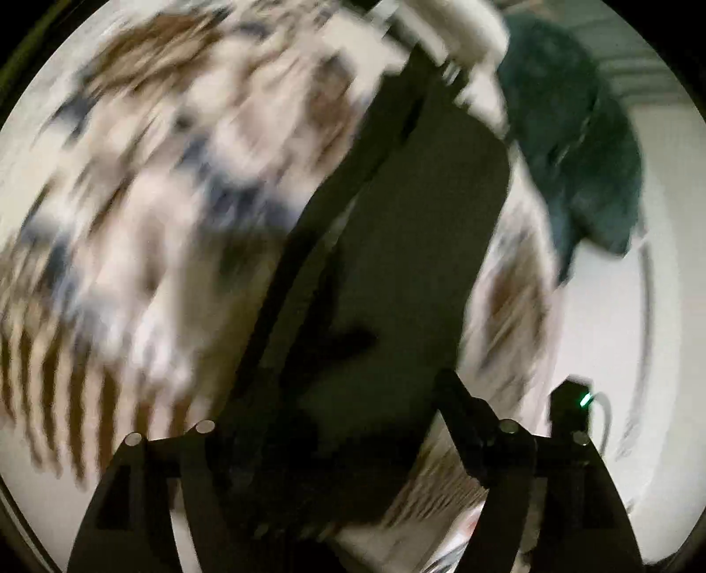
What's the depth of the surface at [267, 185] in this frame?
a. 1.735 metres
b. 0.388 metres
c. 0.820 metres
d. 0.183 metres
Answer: d
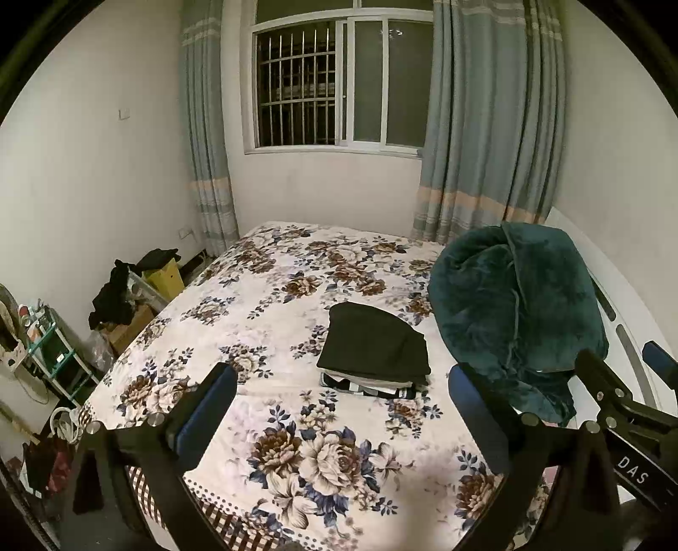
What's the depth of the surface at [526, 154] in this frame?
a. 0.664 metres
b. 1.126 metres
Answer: b
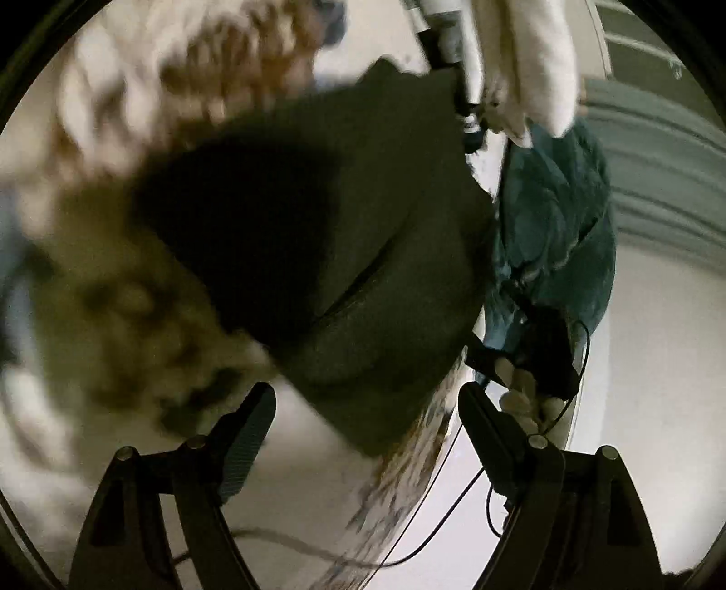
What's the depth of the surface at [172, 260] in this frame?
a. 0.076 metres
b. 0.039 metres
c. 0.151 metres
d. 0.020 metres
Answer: a
